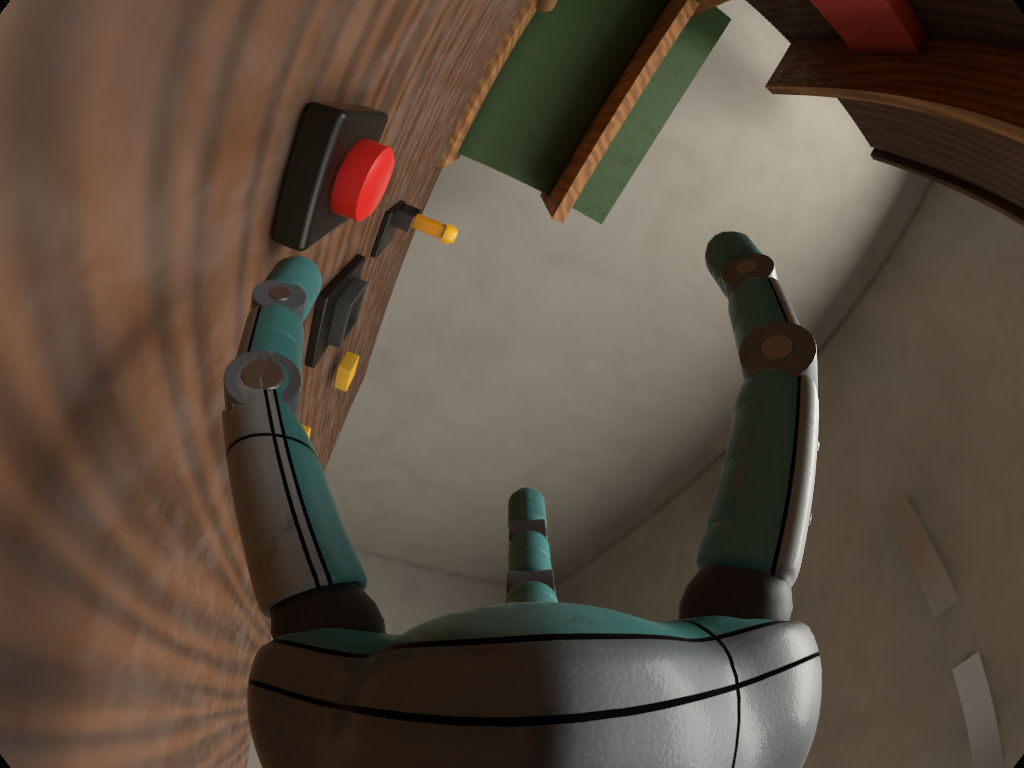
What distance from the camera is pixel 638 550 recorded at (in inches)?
119.37

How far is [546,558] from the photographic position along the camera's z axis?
5.61 inches

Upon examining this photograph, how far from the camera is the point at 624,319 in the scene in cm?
190.7

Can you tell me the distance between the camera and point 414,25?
0.659 feet

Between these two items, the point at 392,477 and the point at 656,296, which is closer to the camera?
the point at 656,296

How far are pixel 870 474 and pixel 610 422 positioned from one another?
1698mm

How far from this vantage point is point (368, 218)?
0.426 m

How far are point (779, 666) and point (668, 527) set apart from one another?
328.4 centimetres

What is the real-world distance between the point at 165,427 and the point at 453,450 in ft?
7.885

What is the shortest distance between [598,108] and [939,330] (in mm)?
2248

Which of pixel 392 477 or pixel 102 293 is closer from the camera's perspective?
pixel 102 293

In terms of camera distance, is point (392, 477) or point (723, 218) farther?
point (392, 477)

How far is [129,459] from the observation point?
106mm

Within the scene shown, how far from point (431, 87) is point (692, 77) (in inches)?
36.15

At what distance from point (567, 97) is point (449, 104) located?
51.5 cm

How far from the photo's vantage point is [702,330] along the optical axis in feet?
6.383

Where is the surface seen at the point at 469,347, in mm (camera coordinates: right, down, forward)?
(-225, -193, 2001)

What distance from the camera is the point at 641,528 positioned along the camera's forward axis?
10.235 ft

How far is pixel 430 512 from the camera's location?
9.727 feet

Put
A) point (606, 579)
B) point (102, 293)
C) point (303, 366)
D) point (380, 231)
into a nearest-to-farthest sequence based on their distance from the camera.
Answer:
point (102, 293) → point (303, 366) → point (380, 231) → point (606, 579)

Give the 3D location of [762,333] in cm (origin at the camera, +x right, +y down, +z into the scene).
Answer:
(5.4, -1.1, 7.0)

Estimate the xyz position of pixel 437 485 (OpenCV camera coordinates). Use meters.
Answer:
(-0.555, 0.756, 2.733)

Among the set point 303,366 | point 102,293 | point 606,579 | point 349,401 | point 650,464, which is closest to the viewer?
point 102,293
